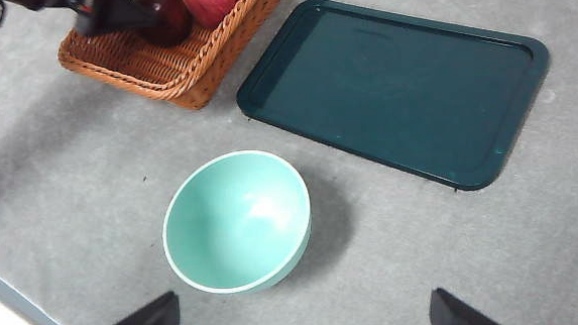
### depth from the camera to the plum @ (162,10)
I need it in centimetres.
48.4

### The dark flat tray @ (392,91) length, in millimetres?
271

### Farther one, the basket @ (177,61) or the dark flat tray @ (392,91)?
basket

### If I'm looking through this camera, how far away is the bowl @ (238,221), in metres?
0.410

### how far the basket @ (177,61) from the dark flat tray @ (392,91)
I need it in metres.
0.252

